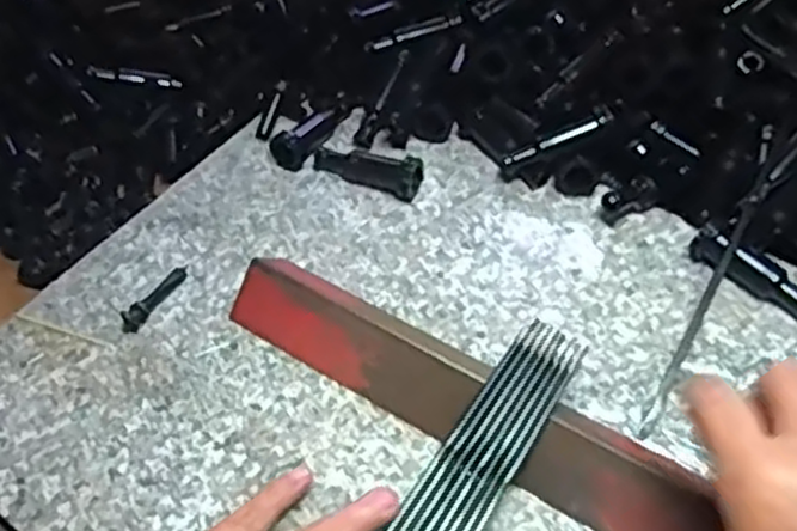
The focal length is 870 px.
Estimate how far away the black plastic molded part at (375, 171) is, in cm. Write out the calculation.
Edge pixels: (315, 151), (419, 188)
Physical size ≈ 6.7 cm
Size in the image = √((419 − 315)² + (188 − 151)²) = 110 px
Depth = focal length × physical size ÷ size in the image = 870 × 6.7 ÷ 110 = 53.0 cm
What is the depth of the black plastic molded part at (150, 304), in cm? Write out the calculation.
Edge pixels: (122, 330), (186, 267)
Physical size ≈ 4.9 cm
Size in the image = √((186 − 122)² + (330 − 267)²) = 90 px
Depth = focal length × physical size ÷ size in the image = 870 × 4.9 ÷ 90 = 47.4 cm
